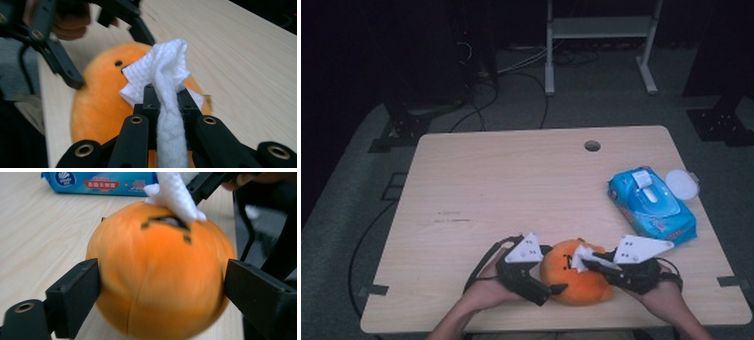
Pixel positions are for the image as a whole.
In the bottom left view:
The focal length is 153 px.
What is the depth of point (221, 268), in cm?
9.2
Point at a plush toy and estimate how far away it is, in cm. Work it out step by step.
Position in the image: (157, 277)
Edge pixels: (98, 264), (223, 284)
Size in pixels = √((223 − 98)² + (284 − 264)²) = 127 px
Actual size ≈ 7.4 cm
Distance = focal length × actual size ÷ size in pixels = 153 × 7.4 ÷ 127 = 8.9 cm
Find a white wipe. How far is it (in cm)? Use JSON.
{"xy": [175, 195], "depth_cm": 9.6}
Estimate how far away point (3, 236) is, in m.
0.21
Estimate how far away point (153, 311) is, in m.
0.08
